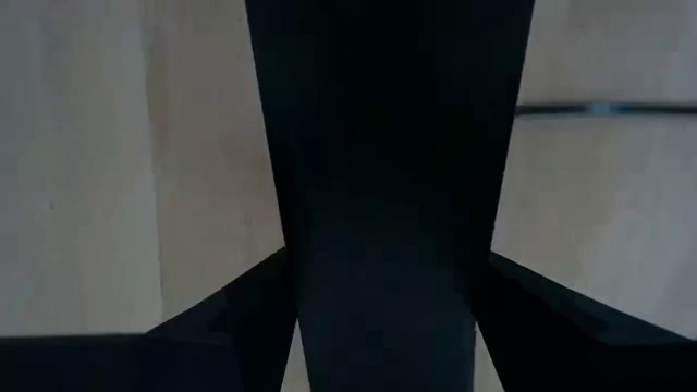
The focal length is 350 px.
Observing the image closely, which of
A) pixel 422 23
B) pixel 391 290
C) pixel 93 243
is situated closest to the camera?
pixel 422 23

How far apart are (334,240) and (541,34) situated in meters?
0.14

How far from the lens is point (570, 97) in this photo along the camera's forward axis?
6.32 inches

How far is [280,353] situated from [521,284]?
0.183 feet

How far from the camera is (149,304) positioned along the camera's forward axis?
0.628 ft

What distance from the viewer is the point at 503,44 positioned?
0.06 meters

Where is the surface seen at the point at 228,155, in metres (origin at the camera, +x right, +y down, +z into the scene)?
(-0.058, -0.020, 0.168)

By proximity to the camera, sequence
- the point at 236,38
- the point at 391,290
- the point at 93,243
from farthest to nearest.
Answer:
the point at 93,243, the point at 236,38, the point at 391,290

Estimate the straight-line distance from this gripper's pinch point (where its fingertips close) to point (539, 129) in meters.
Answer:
0.11

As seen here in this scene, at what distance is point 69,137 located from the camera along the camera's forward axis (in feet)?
0.55

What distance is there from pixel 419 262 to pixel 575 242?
0.14 m

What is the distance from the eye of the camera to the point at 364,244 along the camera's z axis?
82 millimetres

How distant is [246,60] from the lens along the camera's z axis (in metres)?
0.16

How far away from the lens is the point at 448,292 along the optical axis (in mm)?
88

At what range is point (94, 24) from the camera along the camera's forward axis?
152mm

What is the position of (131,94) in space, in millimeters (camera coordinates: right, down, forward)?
(-100, -47, 160)

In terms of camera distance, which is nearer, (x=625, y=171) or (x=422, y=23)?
(x=422, y=23)

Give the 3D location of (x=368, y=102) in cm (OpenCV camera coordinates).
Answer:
(0.3, -1.8, 6.8)

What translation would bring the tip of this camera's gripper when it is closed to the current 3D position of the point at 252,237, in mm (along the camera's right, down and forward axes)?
(-61, 2, 71)

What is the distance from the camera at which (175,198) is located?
174mm

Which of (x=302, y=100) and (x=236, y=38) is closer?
(x=302, y=100)

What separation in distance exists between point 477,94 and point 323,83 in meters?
0.03

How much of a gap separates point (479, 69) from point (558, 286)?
48 mm

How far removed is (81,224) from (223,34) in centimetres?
12.1

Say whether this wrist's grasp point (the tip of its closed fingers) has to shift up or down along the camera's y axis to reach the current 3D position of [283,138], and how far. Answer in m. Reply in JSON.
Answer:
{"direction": "up", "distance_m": 0.030}

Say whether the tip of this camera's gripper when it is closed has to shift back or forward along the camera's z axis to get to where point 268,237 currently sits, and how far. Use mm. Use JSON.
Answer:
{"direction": "forward", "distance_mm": 71}

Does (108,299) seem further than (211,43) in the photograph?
Yes
